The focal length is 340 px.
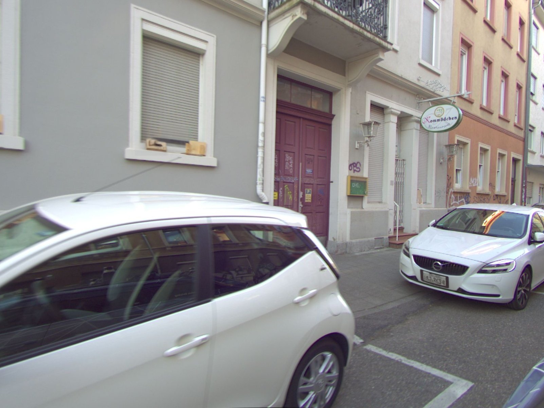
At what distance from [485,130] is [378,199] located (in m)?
7.66

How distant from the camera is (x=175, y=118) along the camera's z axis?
5.46m

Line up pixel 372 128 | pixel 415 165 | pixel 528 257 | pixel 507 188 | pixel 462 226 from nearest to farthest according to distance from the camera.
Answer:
pixel 528 257
pixel 462 226
pixel 372 128
pixel 415 165
pixel 507 188

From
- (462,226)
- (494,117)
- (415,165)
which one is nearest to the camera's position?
(462,226)

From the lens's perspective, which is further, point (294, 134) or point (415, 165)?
point (415, 165)

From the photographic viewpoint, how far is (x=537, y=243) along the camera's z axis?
5305 mm

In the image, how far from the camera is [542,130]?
19.5 metres

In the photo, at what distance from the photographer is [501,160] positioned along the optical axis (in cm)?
1570

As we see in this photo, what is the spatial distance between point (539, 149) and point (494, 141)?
288 inches

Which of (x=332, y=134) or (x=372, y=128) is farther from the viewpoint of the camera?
(x=372, y=128)

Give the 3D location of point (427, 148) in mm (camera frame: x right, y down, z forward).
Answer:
(5078, -1759, 10984)

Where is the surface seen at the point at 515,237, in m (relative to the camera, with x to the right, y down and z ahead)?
(3.73, 0.50, 5.17)

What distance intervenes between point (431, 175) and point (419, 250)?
663 cm

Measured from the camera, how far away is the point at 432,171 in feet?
36.2

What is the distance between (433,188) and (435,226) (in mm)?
5842

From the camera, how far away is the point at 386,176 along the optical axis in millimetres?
9381

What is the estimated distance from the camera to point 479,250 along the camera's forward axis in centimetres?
487

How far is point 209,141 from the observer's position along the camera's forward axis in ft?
18.6

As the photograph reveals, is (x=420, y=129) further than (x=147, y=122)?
Yes

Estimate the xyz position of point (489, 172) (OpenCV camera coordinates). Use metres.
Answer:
(9.20, -1.30, 14.25)

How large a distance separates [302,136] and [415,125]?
14.9 feet

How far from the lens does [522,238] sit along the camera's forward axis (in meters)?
5.17

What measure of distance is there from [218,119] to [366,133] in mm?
3983
